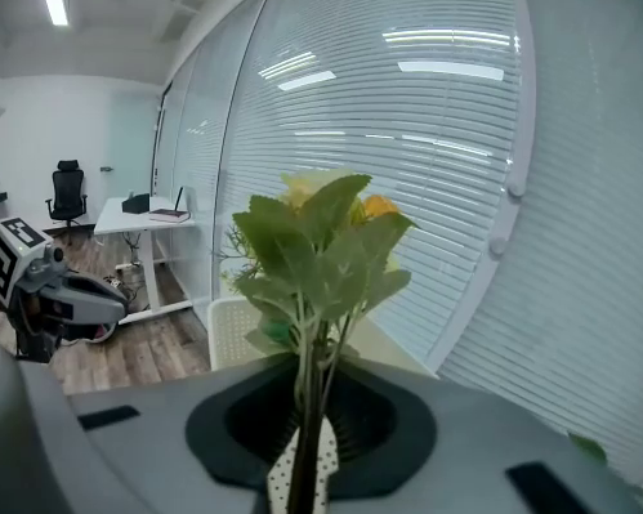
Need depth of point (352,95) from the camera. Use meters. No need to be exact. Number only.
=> 0.42
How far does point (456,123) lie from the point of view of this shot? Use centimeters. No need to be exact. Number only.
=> 29
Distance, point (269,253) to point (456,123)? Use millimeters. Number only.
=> 441
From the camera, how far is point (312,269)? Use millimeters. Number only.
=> 94
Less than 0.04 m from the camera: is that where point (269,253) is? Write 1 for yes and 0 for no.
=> 0
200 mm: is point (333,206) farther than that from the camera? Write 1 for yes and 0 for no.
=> 0
